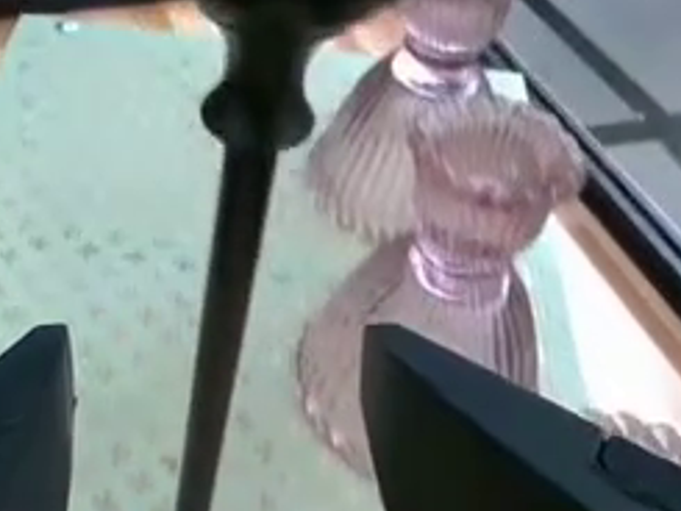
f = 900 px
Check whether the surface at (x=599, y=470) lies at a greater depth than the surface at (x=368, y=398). No
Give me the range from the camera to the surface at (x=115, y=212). About 11.9 inches
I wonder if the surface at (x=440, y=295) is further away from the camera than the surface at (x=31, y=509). Yes
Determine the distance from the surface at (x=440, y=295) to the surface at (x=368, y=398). About 5.1 inches
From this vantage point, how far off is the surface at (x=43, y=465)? About 3.2 inches
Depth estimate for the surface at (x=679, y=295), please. About 19.8 inches
